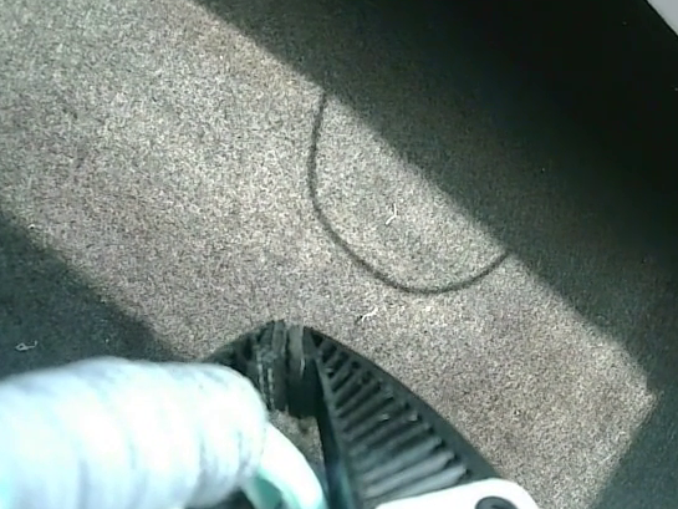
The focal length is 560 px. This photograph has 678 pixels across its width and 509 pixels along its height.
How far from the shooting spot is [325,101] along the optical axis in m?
0.18

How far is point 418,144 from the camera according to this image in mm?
193

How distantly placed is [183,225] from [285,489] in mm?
102

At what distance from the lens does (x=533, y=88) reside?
0.20 m

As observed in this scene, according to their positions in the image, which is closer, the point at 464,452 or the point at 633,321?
the point at 464,452

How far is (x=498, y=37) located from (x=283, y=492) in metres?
0.17

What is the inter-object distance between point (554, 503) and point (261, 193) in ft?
0.50

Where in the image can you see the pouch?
(88, 438)

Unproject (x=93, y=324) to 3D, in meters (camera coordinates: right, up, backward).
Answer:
(-0.072, -0.020, -0.165)

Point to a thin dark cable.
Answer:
(426, 290)

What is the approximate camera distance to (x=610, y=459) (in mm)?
219

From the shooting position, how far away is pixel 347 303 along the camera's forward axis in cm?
18.7

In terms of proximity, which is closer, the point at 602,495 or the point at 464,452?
the point at 464,452

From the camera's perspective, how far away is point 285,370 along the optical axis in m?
0.12

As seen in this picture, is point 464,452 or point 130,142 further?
point 130,142

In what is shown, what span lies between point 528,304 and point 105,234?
145 mm

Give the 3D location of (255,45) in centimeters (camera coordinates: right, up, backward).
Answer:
(-2.6, 6.6, -17.7)

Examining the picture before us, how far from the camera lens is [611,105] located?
21.5 centimetres

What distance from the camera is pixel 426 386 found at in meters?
0.20
